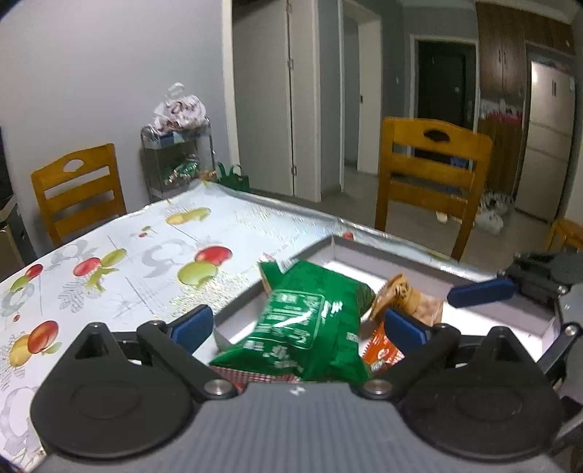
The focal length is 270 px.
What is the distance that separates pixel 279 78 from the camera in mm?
2119

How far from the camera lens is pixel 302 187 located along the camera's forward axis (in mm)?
2561

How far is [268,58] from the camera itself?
6.769ft

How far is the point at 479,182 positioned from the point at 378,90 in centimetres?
259.4

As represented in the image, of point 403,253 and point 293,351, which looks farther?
point 403,253

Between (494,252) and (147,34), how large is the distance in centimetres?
270.8

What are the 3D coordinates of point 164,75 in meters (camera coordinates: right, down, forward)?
(-0.706, -0.894, 1.125)

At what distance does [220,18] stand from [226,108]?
2.051 ft

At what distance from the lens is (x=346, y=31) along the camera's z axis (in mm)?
2368

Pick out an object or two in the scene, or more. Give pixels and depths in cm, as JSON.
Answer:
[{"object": "bench", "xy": [128, 262], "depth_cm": 36.5}, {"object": "green bag", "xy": [310, 328], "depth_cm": 16.0}]

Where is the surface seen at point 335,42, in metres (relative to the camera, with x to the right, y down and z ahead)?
(0.355, -1.836, 1.977)

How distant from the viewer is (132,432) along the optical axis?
0.115 feet

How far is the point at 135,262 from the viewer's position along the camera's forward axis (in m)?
0.364

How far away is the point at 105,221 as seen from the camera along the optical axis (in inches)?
41.22

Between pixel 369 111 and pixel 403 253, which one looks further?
pixel 369 111

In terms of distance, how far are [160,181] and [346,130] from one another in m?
2.319

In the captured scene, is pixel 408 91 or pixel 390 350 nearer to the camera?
pixel 390 350

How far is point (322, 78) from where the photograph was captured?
2034 mm
